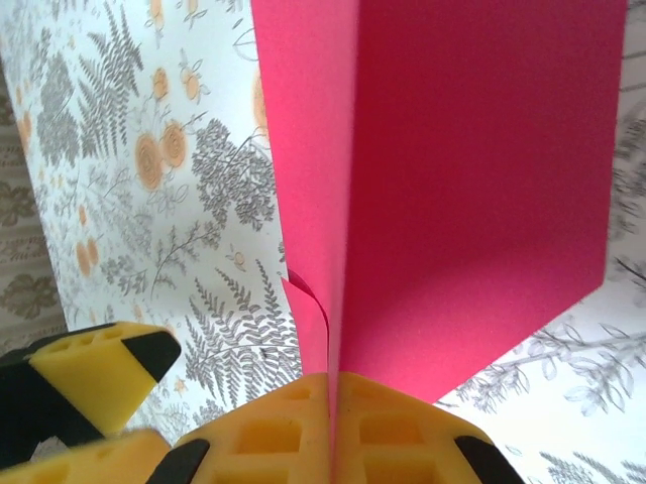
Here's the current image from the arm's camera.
The distance from the camera to point 433,284 comes out to 4.3 inches.
The image puts point 590,363 at a depth of 4.5 inches.
Looking through the camera, point 465,339 is about 4.5 inches away.
